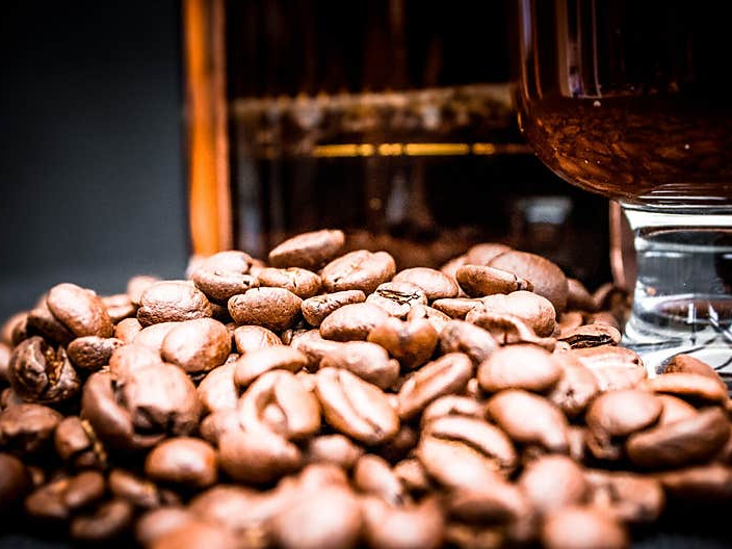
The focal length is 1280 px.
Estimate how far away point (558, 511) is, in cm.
13.3
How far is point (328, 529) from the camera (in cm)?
13.0
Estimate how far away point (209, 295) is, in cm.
17.9
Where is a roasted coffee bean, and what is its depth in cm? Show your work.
Pixel: (680, 441)
Opposite edges: (627, 456), (731, 425)
Size in the image = sqrt((731 - 627)**2 + (456 - 425)**2) = 109 px
Real size ~ 1.2 cm
Distance = focal length * real size / size in the image = 1280 * 1.2 / 109 = 14.1 cm
